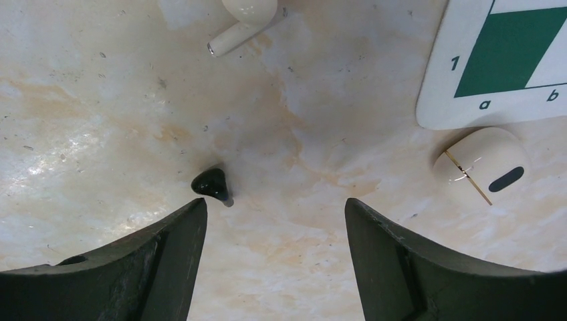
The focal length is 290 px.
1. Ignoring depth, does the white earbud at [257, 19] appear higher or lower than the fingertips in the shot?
higher
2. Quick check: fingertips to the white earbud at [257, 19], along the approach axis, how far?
about 1.7 cm
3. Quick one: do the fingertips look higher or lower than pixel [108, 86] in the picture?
lower
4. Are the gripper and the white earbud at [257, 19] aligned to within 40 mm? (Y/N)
N
